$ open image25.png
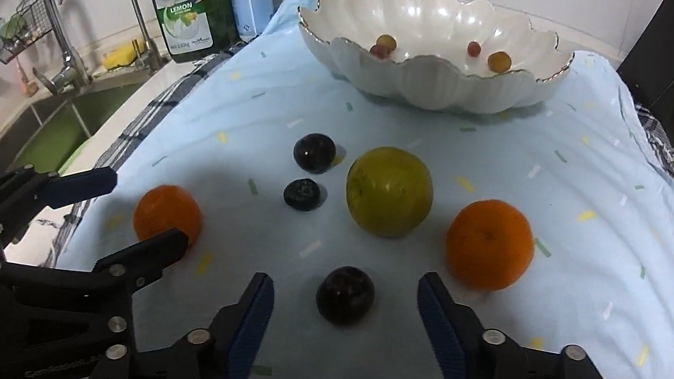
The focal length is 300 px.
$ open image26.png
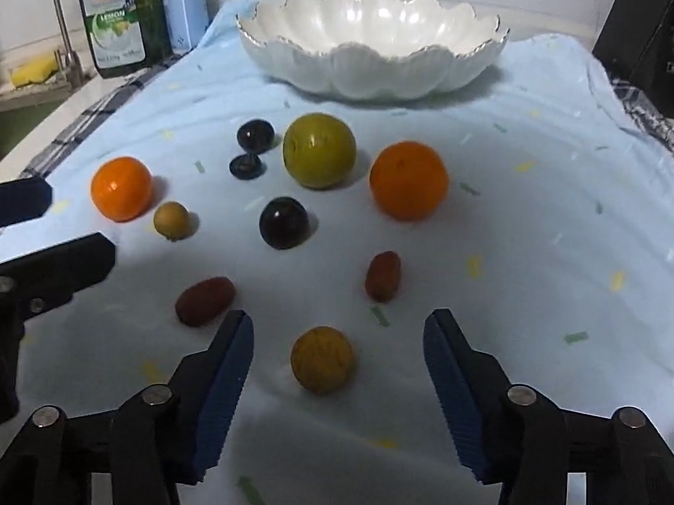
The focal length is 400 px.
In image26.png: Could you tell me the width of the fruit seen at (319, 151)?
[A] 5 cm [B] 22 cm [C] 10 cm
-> [A]
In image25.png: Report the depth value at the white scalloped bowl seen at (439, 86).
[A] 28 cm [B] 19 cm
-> [B]
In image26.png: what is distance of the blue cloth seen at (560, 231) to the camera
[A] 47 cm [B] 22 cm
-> [B]
